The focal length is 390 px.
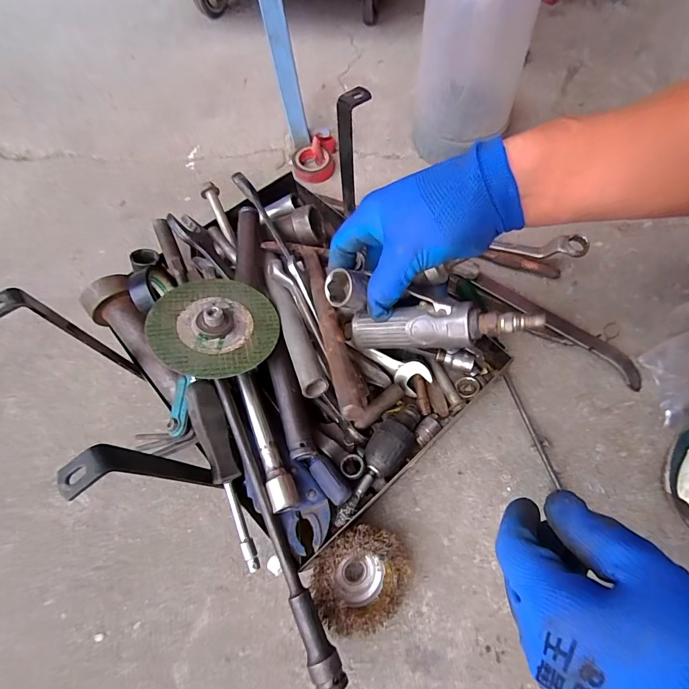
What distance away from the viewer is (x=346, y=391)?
0.817 ft

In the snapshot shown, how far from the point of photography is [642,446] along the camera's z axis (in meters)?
0.350

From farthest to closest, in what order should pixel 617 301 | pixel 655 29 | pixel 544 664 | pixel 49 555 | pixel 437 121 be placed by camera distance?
1. pixel 655 29
2. pixel 437 121
3. pixel 617 301
4. pixel 49 555
5. pixel 544 664

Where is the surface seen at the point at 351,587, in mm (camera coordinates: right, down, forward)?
(7, 206, 312)

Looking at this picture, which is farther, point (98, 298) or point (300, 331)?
point (98, 298)

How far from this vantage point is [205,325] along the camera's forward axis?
0.321m

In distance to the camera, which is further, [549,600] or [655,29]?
[655,29]

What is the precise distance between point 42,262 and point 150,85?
0.330 meters

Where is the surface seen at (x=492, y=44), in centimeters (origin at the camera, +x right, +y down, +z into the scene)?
(16.3, -32.1, 42.8)

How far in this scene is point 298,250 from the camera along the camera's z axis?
0.419 meters

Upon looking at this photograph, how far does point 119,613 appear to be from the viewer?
1.060 ft

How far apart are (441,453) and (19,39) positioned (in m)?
0.940

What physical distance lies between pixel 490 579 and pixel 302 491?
0.181 metres

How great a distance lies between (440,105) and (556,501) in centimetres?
46.6

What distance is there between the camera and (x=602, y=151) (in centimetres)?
23.7

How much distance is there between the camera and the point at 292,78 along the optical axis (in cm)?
50.8

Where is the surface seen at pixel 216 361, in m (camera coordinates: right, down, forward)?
(-0.098, 0.015, 0.309)

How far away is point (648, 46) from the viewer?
58.2 centimetres

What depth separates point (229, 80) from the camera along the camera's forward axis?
2.114 feet

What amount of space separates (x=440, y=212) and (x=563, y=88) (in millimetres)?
521

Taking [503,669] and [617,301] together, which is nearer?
[503,669]

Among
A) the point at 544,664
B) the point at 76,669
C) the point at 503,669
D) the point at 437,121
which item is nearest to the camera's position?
the point at 544,664

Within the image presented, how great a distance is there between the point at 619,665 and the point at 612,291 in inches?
16.33
